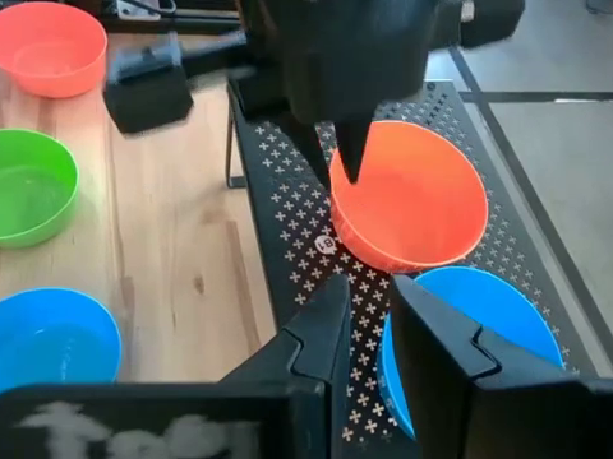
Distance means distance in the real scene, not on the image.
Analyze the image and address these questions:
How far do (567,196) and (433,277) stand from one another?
2.038m

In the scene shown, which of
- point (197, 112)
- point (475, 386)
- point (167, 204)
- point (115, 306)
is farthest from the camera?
point (197, 112)

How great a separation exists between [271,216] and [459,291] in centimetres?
14.2

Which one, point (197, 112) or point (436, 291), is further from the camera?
point (197, 112)

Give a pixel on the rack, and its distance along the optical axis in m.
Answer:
[277, 191], 0.320 m

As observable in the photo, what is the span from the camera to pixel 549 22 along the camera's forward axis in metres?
2.647

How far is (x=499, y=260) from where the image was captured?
0.331 m

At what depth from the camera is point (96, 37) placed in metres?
0.508

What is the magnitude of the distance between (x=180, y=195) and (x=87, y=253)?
0.358 feet

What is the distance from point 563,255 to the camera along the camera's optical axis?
5.690ft

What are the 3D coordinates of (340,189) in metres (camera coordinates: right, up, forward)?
(0.027, 0.031, 0.320)

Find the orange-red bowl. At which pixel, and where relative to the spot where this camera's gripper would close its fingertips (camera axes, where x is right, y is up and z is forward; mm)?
(411, 191), offset (67, 49, 226)

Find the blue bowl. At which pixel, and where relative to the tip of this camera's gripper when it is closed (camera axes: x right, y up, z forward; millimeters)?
(494, 301), offset (108, -30, 161)

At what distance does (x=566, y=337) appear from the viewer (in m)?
0.307

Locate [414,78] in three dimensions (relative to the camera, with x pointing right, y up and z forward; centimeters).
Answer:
(3.6, 5.1, 13.6)

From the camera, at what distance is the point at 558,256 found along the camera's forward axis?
172.6 centimetres

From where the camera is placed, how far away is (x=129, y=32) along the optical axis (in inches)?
22.41

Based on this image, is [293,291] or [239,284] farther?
[239,284]

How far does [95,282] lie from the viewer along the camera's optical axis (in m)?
0.414

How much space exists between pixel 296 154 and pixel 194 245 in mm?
176
